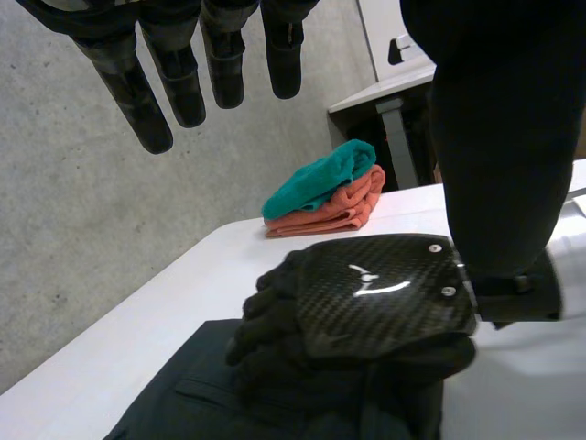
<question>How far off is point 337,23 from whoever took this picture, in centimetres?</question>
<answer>204.6 centimetres.</answer>
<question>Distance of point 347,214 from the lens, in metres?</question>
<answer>0.629 metres.</answer>
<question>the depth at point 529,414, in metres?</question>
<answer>0.243 metres.</answer>
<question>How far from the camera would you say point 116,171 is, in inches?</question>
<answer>28.7 inches.</answer>
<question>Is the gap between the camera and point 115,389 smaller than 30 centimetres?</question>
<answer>No.</answer>
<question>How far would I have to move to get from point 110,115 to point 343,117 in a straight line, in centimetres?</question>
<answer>136.9 centimetres.</answer>
